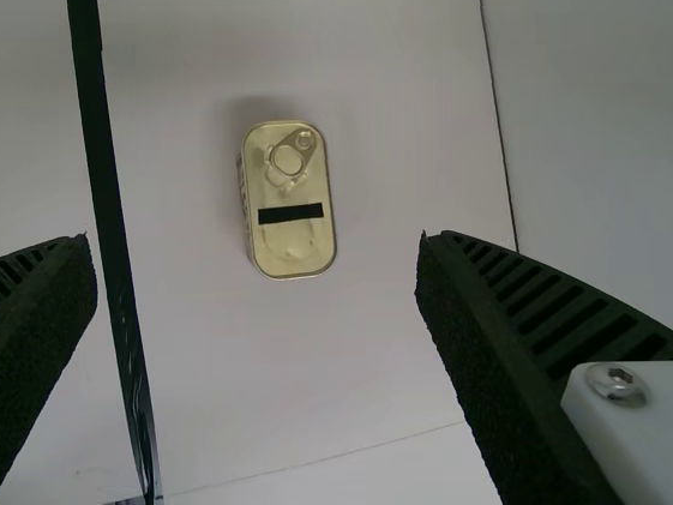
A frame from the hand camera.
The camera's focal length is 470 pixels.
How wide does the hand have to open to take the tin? 5.8 centimeters
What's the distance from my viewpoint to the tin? 30.4 centimeters
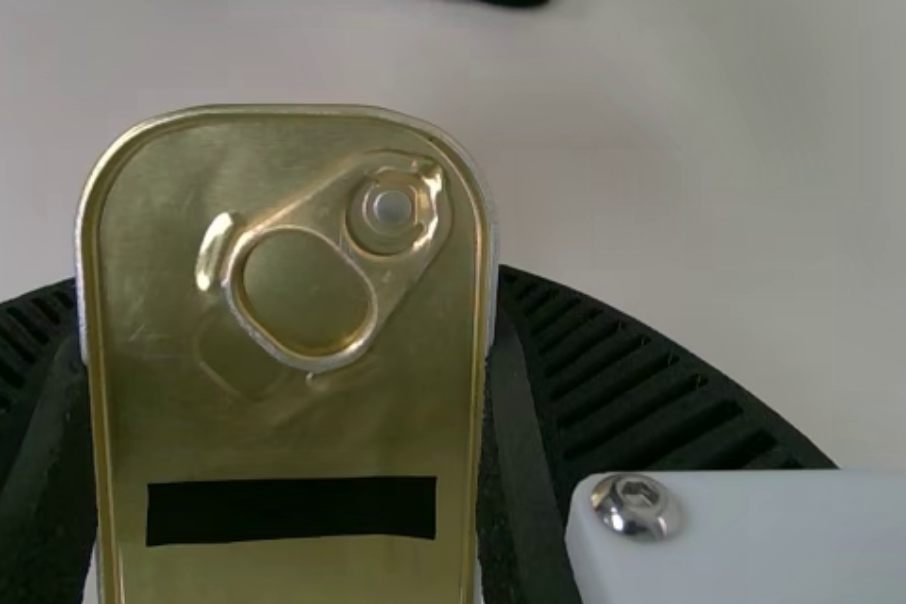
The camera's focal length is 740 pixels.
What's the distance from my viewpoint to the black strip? 9.9 centimeters
